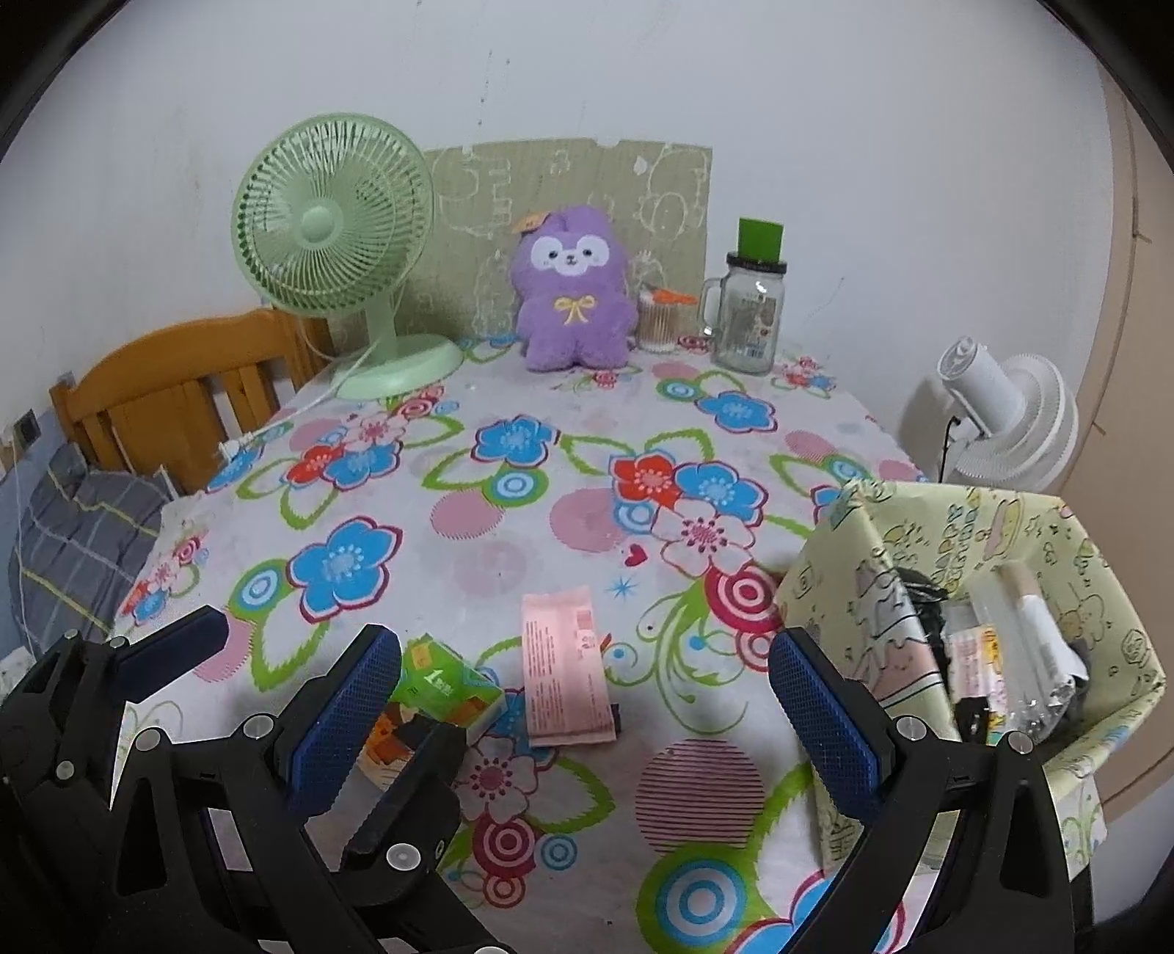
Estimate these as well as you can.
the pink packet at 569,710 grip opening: 38 millimetres
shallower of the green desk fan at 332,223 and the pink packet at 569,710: The pink packet
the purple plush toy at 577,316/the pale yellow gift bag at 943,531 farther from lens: The purple plush toy
